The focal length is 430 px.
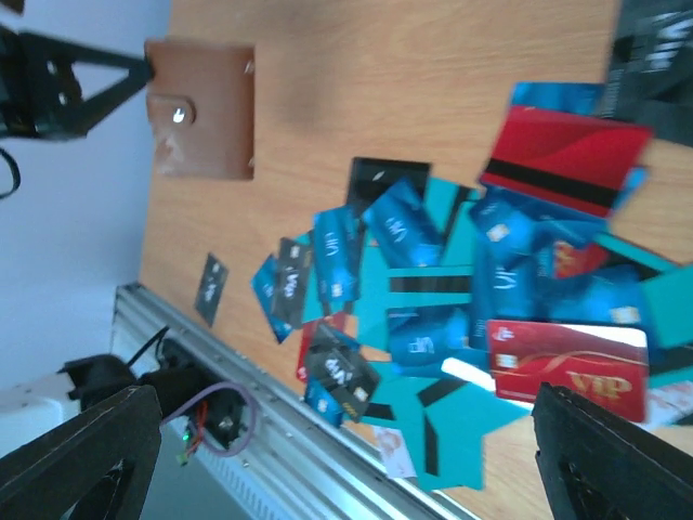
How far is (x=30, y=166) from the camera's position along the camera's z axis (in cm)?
62.5

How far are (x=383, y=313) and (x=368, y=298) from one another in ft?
0.067

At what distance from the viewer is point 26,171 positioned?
62.2cm

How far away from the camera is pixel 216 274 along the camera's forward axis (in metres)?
0.538

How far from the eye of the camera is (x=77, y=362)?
1.518ft

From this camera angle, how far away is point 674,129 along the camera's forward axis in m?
0.223

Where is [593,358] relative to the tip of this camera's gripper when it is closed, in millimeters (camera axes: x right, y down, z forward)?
(143, 24, 147)

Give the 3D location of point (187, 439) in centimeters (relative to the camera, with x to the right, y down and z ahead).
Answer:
(-19.5, 22.9, 53.0)

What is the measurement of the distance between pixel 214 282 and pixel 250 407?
163 mm

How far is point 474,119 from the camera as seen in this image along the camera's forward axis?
303 mm

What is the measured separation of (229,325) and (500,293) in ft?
1.131

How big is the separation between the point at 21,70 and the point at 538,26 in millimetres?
342

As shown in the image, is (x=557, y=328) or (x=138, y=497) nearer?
(x=138, y=497)

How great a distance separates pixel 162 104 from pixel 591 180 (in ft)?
0.987

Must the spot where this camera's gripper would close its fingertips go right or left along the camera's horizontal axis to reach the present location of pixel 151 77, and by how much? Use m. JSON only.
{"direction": "left", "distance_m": 0.144}

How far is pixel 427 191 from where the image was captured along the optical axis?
328mm

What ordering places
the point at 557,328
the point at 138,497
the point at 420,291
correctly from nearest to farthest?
1. the point at 138,497
2. the point at 557,328
3. the point at 420,291

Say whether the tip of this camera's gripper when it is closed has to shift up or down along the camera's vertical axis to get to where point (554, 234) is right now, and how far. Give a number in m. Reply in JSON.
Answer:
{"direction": "up", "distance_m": 0.047}

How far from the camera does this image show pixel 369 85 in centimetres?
37.0

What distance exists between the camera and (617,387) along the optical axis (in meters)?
0.236

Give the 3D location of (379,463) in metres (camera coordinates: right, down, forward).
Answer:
(0.031, 0.175, 0.361)

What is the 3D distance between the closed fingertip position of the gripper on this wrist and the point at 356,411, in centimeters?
29.7

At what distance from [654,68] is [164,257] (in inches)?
24.12

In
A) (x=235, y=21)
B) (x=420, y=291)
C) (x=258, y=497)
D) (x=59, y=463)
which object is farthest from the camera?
(x=235, y=21)

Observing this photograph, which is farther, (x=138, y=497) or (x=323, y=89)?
(x=323, y=89)

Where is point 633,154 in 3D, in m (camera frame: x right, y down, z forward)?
(0.160, -0.057, 0.233)

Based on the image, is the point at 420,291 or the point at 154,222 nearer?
the point at 420,291
